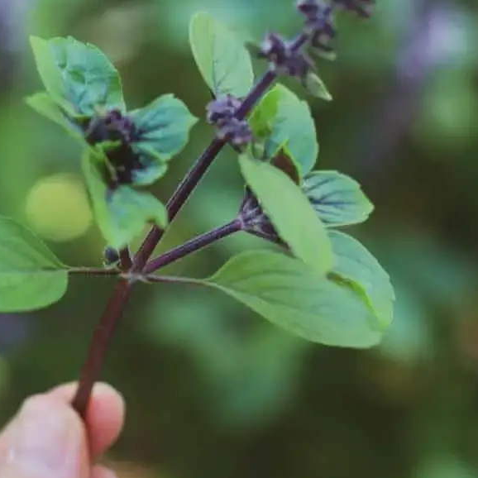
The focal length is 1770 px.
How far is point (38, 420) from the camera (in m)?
0.50
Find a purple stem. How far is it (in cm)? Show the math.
Position in the image: (149, 250)
Opposite edges: (74, 406), (298, 36)
Size in pixels = √((298 - 74)² + (406 - 36)²) = 433 px
Real size ≈ 10.3 cm
Depth = focal length · real size / size in pixels = 1770 · 10.3 / 433 = 42.1 cm
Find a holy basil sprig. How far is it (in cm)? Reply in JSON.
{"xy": [161, 129], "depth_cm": 40.4}
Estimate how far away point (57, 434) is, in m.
0.50
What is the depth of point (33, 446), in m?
0.50
